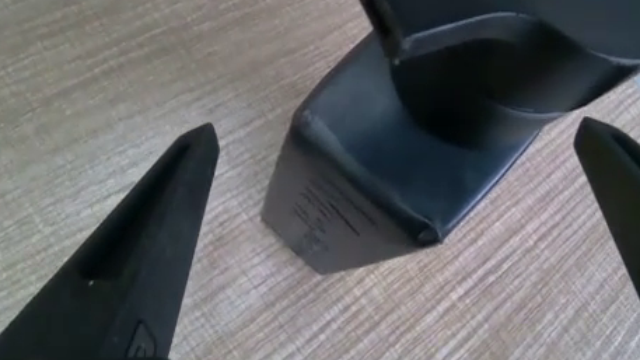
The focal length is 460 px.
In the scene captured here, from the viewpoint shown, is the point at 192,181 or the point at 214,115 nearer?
the point at 192,181

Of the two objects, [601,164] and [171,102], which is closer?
[601,164]

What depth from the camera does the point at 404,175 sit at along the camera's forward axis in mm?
75

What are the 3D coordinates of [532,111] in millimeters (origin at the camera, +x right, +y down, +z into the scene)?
(32, -10, 65)

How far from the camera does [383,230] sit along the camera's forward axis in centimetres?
8.2

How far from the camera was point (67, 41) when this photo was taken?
0.546ft

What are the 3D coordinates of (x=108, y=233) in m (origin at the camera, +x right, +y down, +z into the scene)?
(-0.037, 0.009, 0.084)

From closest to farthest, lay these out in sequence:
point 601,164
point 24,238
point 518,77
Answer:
point 518,77 → point 601,164 → point 24,238

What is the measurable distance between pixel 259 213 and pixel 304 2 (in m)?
0.092

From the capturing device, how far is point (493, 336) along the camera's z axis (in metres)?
0.169

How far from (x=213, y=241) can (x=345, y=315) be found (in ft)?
0.171

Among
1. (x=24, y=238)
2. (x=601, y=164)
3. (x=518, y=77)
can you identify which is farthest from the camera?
(x=24, y=238)

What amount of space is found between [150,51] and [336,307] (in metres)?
0.115

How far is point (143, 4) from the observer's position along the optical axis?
0.575 feet

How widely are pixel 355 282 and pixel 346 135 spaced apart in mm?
99

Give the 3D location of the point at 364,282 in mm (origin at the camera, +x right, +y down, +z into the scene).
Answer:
(16, 36, 165)

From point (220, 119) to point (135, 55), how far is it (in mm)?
39

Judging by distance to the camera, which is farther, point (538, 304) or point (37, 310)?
point (538, 304)

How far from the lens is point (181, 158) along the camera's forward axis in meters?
0.103

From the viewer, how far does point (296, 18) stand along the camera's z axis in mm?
186

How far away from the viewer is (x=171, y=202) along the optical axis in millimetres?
91

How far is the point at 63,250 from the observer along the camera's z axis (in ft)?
0.493

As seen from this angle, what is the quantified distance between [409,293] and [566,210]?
0.082 m
